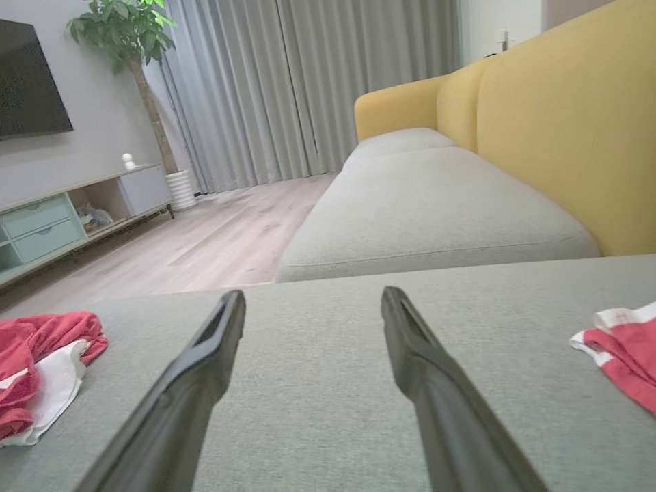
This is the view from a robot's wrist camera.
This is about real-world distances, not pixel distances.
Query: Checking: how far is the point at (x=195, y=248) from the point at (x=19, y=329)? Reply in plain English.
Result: Approximately 5.7 ft.
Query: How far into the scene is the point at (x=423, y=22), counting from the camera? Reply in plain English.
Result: The camera is 10.4 ft from the point at (x=423, y=22).
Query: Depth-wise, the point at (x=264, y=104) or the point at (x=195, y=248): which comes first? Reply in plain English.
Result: the point at (x=195, y=248)
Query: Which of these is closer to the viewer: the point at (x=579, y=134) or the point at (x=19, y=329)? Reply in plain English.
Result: The point at (x=19, y=329) is closer.
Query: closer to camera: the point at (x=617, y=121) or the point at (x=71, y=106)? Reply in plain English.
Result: The point at (x=617, y=121) is closer to the camera.
